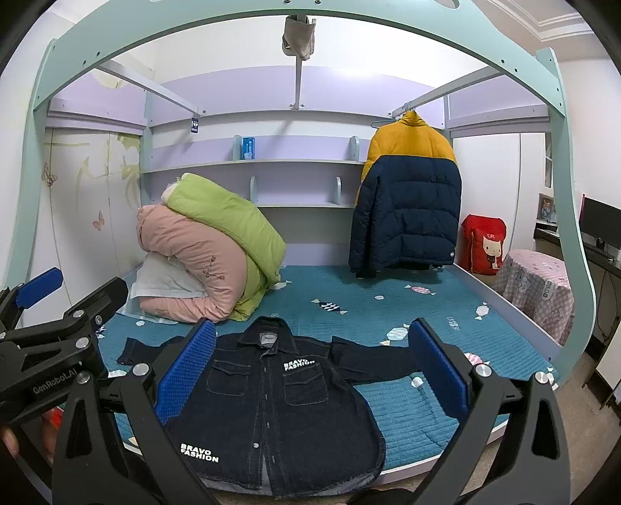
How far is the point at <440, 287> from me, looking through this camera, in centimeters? 114.0 cm
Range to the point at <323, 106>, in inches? 45.7 in
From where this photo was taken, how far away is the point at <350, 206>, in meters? 1.246 m
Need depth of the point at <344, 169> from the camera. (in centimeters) 126.9 cm
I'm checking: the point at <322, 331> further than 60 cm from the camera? Yep
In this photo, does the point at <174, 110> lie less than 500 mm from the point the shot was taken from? Nope
